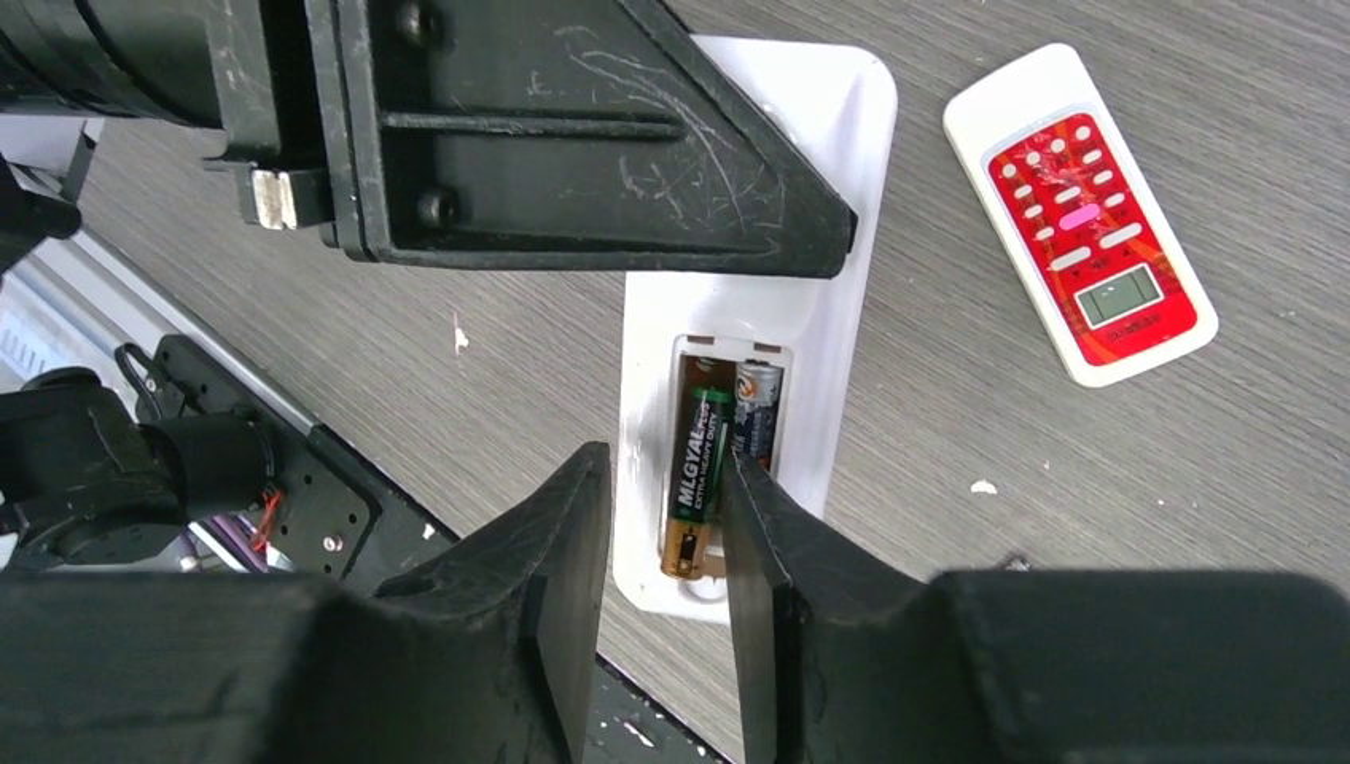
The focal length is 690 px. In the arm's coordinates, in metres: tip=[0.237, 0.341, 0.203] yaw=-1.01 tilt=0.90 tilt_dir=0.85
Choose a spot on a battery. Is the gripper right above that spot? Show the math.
Battery: at (706, 422)
Where the gripper would land: (665, 461)
Error right in the picture ~ 0.010 m
Error up in the picture ~ 0.009 m
Picture right, in the arm's axes = (cos(yaw), sin(yaw)) = (cos(-1.01), sin(-1.01)) = (0.532, -0.847)
Picture up, in the arm's axes = (-sin(yaw), cos(yaw)) = (0.847, 0.532)
Move = error right * picture right + error up * picture up = 0.010 * (0.532, -0.847) + 0.009 * (0.847, 0.532) = (0.013, -0.004) m
Goal = tip + move = (0.237, 0.341) + (0.013, -0.004) = (0.250, 0.337) m
Distance to move = sqrt(0.013**2 + (-0.004)**2) = 0.014 m
Lined up (within 0.02 m)? 0.014 < 0.02, so yes
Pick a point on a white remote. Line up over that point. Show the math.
White remote: at (1038, 142)
Where the gripper would land: (665, 461)
Error right in the picture ~ 0.096 m
Error up in the picture ~ 0.109 m
Picture right, in the arm's axes = (cos(yaw), sin(yaw)) = (cos(-1.01), sin(-1.01)) = (0.532, -0.847)
Picture up, in the arm's axes = (-sin(yaw), cos(yaw)) = (0.847, 0.532)
Move = error right * picture right + error up * picture up = 0.096 * (0.532, -0.847) + 0.109 * (0.847, 0.532) = (0.143, -0.023) m
Goal = tip + move = (0.237, 0.341) + (0.143, -0.023) = (0.380, 0.318) m
Distance to move = sqrt(0.143**2 + (-0.023)**2) = 0.145 m
Lined up already (within 0.02 m)? 0.145 >= 0.02, so no
